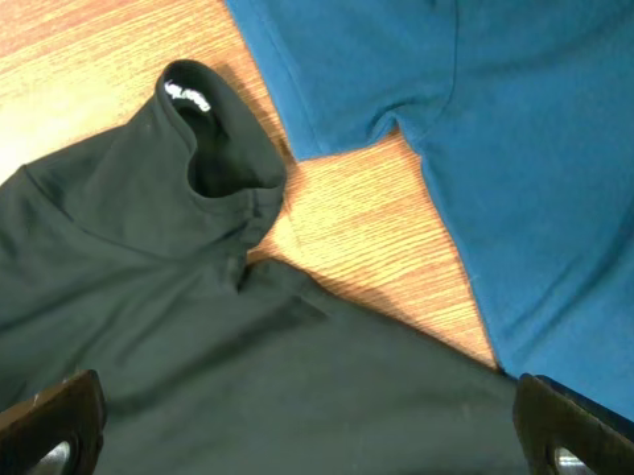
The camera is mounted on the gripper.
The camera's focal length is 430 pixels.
The three-part move needed to put the fingertips on the royal blue garment @ (560, 145) is 6 inches right, 0 inches up and 9 inches forward.
